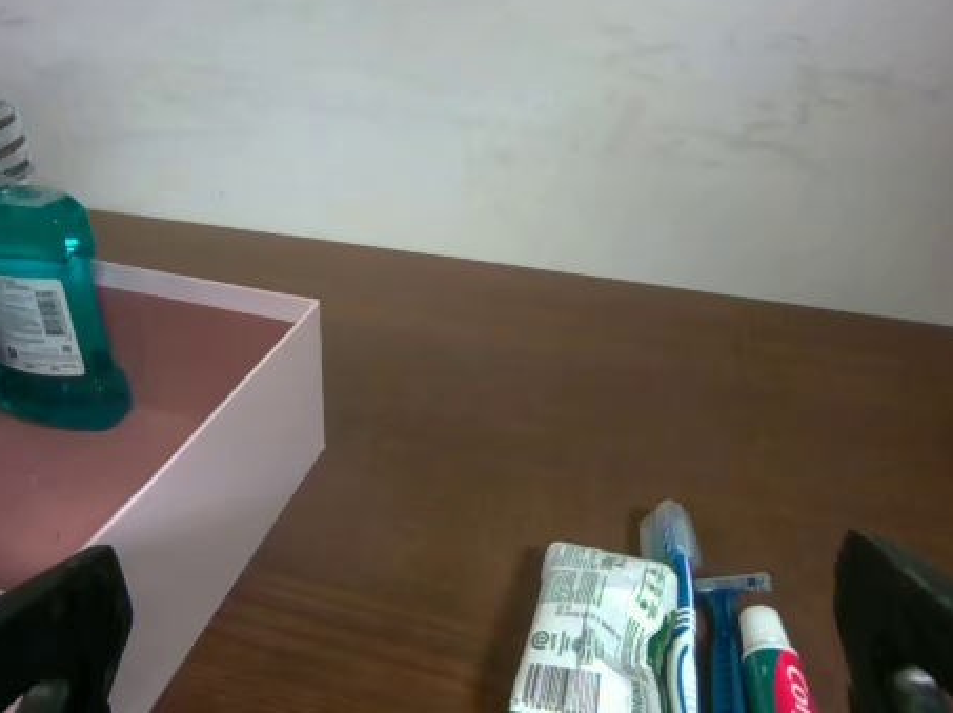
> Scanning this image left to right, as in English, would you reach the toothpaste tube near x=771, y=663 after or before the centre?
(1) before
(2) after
(2)
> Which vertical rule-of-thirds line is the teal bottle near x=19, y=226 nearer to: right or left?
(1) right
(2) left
(2)
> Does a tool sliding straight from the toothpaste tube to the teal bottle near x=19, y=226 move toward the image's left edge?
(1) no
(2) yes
(2)
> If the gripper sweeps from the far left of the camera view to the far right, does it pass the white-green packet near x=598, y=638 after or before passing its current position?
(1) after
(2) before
(1)
